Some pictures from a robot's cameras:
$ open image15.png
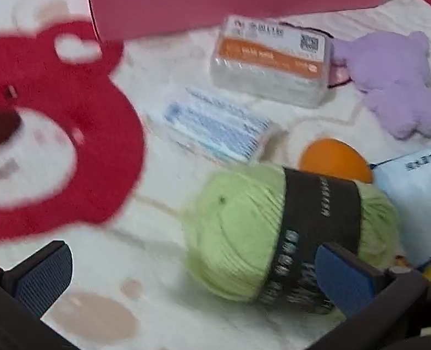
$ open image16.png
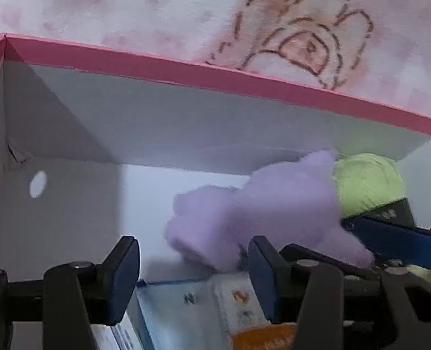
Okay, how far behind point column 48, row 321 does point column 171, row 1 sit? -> Relative to point column 48, row 321, point column 171, row 1 is further back by 5.1 inches.
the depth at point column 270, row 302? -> Point column 270, row 302 appears at a camera distance of 4.3 inches.
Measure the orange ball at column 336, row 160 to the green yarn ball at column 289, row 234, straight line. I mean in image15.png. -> The direct distance between the orange ball at column 336, row 160 and the green yarn ball at column 289, row 234 works out to 3.4 inches.
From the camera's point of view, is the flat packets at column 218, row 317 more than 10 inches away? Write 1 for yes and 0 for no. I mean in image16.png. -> 0
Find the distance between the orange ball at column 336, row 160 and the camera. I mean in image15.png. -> The orange ball at column 336, row 160 is at a depth of 10.1 inches.
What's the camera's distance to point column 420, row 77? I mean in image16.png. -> The distance from the camera to point column 420, row 77 is 10.2 inches.
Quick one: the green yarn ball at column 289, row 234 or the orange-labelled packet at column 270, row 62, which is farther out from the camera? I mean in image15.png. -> Between the orange-labelled packet at column 270, row 62 and the green yarn ball at column 289, row 234, the more distant from the lens is the orange-labelled packet.
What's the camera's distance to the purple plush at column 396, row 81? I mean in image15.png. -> The camera depth at the purple plush at column 396, row 81 is 11.5 inches.
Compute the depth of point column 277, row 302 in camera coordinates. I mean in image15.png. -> Looking through the camera, point column 277, row 302 is about 8.1 inches away.
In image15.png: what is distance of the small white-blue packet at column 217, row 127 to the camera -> The camera depth at the small white-blue packet at column 217, row 127 is 10.9 inches.
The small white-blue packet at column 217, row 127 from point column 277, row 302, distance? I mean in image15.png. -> Straight-line distance, the small white-blue packet at column 217, row 127 to point column 277, row 302: 5.0 inches.
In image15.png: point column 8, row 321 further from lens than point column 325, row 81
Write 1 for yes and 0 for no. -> 0
